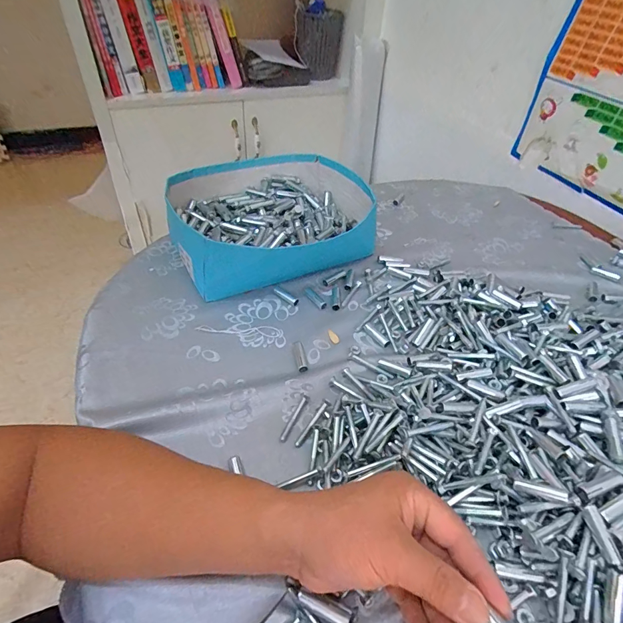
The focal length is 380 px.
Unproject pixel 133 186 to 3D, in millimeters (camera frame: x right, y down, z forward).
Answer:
(-528, -372, 1137)

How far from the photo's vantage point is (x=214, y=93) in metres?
1.07

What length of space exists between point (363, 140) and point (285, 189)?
782 mm

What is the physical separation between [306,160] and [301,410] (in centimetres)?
46.3

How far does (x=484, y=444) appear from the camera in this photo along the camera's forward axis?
36.1 cm

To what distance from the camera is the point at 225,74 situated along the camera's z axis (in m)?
1.13

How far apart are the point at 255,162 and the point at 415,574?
622 mm

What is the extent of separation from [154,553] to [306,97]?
4.187ft

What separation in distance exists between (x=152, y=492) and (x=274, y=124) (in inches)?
46.30

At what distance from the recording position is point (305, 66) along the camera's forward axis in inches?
47.08

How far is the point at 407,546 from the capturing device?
226 millimetres

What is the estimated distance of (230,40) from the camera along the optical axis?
3.462 ft

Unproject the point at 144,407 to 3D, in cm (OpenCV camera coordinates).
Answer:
(-16.9, 9.7, 38.8)

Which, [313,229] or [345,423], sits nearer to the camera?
[345,423]

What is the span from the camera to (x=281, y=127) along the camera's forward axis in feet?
4.01

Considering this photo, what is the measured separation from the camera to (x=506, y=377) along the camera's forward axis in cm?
42.6

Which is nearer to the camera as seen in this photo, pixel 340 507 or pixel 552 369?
pixel 340 507

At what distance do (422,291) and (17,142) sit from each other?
2.60 meters

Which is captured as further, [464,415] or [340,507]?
[464,415]

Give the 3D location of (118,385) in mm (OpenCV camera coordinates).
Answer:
(-210, 81, 417)

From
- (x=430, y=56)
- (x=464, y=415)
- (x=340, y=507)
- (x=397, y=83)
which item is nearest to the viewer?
(x=340, y=507)

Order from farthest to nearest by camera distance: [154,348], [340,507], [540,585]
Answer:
[154,348] → [540,585] → [340,507]

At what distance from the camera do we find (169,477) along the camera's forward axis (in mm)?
278
